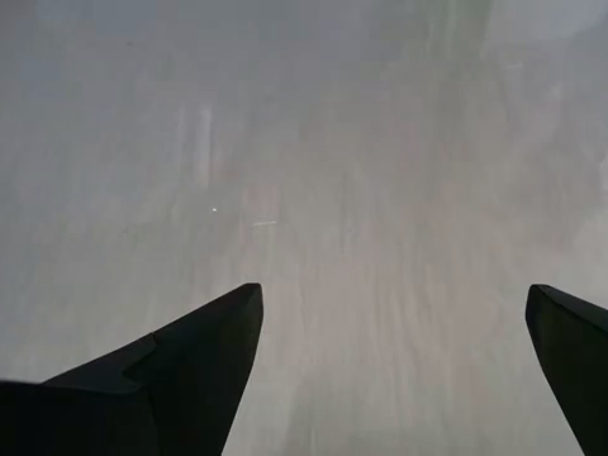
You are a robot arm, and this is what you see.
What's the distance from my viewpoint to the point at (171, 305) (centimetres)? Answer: 17.3 centimetres
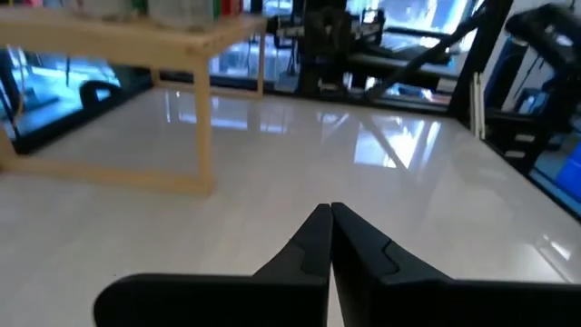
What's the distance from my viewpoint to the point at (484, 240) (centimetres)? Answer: 33.0 centimetres
